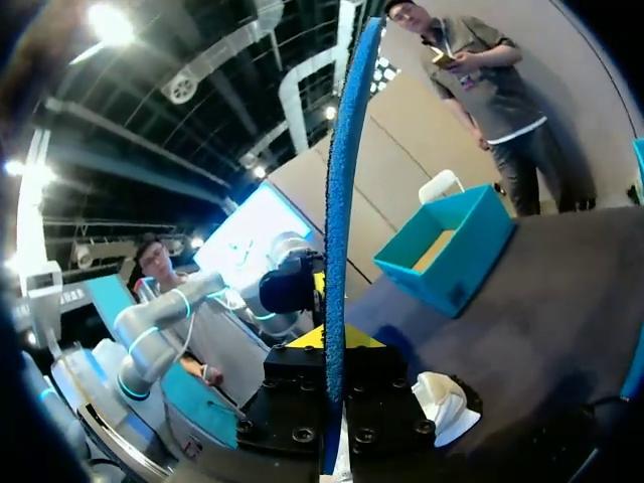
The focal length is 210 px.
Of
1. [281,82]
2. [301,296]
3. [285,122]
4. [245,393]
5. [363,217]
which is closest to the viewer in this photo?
[301,296]

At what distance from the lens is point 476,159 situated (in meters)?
2.038

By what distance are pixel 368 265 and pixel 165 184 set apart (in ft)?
16.965

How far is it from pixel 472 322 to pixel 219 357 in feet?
3.174

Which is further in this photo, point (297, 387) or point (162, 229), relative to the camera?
point (162, 229)

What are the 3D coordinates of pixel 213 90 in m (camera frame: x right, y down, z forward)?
(-2.431, -3.127, 2.799)

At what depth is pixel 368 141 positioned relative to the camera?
2.245 m

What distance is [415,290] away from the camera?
1.697 feet

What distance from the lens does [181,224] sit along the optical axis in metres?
4.970

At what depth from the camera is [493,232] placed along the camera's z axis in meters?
0.398

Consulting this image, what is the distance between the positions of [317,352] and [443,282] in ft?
1.241

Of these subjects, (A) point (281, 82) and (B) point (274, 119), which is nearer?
(A) point (281, 82)

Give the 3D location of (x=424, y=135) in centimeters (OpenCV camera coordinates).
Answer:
(105.8, -135.2, 214.1)

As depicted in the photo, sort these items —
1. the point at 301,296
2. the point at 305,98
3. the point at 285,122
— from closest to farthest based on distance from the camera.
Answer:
the point at 301,296, the point at 305,98, the point at 285,122

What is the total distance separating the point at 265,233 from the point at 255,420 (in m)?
1.918

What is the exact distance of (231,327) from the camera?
87.0 cm

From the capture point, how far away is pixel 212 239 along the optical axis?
5.723 feet

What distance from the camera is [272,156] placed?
537.5cm

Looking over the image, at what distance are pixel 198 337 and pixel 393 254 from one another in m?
0.914

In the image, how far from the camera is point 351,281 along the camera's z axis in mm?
2071

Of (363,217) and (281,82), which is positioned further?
(281,82)

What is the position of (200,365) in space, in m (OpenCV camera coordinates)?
(-0.619, 0.540, 0.710)

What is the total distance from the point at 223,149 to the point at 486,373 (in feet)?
19.644
